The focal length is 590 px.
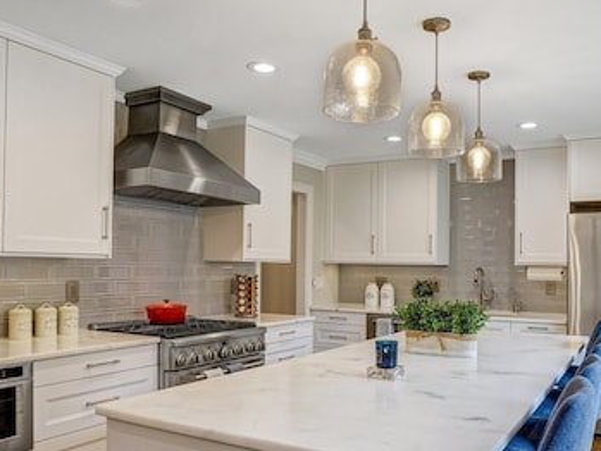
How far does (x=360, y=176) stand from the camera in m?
5.82

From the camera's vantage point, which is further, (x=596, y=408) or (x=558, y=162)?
(x=558, y=162)

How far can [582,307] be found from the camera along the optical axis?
4.32 meters

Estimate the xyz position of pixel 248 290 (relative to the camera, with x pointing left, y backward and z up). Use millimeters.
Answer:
(398, -4647, -516)

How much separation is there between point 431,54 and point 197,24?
1156mm

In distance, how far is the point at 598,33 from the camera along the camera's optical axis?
2.70 meters

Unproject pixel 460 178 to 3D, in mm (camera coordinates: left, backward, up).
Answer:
(-876, -3174, 254)

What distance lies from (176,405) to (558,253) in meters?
4.04

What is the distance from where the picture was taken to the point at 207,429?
4.70 ft

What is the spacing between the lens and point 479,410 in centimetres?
158

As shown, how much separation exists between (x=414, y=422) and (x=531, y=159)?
159 inches

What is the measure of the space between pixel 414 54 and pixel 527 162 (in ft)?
7.99

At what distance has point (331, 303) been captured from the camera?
20.0 feet

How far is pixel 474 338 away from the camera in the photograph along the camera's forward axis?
245 centimetres

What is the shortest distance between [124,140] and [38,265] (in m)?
0.95

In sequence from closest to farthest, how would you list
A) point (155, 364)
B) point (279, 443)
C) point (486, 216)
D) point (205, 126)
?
point (279, 443) < point (155, 364) < point (205, 126) < point (486, 216)

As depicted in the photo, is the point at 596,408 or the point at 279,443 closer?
the point at 279,443

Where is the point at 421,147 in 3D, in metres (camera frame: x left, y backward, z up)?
(-0.53, -2.57, 0.34)

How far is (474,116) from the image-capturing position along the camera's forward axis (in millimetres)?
4193

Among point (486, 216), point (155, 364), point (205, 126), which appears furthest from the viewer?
point (486, 216)

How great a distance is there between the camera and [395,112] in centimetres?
198

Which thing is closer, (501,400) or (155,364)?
(501,400)

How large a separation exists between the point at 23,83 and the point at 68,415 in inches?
62.8
